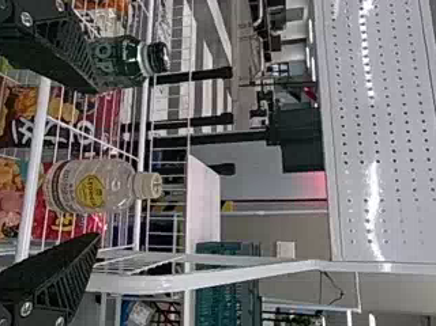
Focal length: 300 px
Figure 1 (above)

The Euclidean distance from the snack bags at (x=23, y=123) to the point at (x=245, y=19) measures 275.4 inches.
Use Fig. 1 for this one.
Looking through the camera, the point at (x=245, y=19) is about 263.2 inches away.
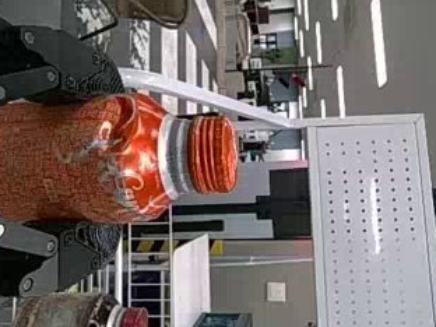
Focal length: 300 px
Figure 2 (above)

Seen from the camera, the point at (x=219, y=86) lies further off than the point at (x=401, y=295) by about 224.0 inches.
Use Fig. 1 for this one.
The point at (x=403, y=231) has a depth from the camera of 16.8 inches.
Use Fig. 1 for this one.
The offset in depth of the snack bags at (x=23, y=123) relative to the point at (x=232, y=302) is -24.8 inches.
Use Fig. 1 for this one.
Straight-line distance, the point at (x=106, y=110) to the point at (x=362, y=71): 18.9 inches.
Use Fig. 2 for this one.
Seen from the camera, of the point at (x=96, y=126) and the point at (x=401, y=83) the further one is the point at (x=401, y=83).
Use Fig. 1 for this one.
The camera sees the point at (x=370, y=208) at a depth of 17.4 inches.
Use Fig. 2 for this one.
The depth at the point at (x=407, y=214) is 18.7 inches.
